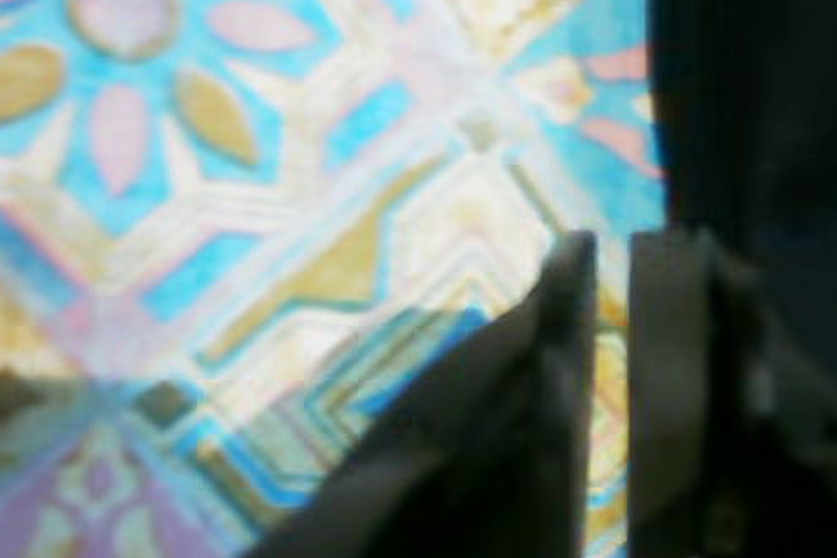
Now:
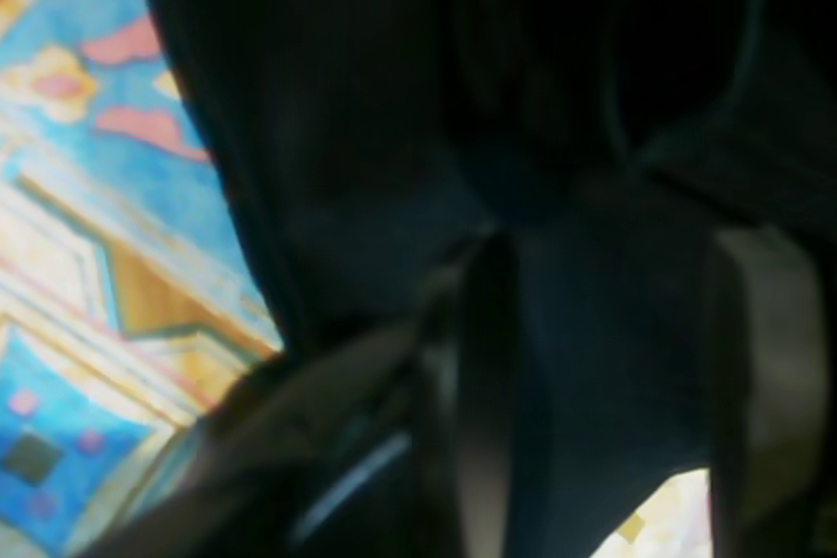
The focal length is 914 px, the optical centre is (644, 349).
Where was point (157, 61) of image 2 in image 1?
[641, 84]
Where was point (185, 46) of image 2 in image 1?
[676, 74]
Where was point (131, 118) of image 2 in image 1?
[608, 130]
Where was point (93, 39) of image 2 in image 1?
[597, 56]
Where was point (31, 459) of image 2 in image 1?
hidden
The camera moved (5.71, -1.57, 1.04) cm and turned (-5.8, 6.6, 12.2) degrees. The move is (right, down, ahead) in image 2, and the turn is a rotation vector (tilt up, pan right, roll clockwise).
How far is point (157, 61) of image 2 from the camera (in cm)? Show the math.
Match in image 1: (641, 84)
Lens distortion: small
Corrected for the turn = (641, 84) rotated by (5.8, -6.6, -12.2) degrees = (465, -4)
Parallax in x = 465 - 157 = 308 px
Pixels from centre = 465 - 644 = -179 px
Depth = (focal length * move right - pixels from centre * move ahead) / parallax = (914 * 5.71 - (-179) * 1.04) / 308 = (5218.94 - (-186.16)) / 308 = 5405.1 / 308 = 17.5 cm
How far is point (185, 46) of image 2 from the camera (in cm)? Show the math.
Match in image 1: (676, 74)
Lens distortion: small
Corrected for the turn = (676, 74) rotated by (5.8, -6.6, -12.2) degrees = (499, -21)
Parallax in x = 499 - 185 = 314 px
Pixels from centre = 499 - 644 = -145 px
Depth = (focal length * move right - pixels from centre * move ahead) / parallax = (914 * 5.71 - (-145) * 1.04) / 314 = (5218.94 - (-150.8)) / 314 = 5369.74 / 314 = 17.1 cm
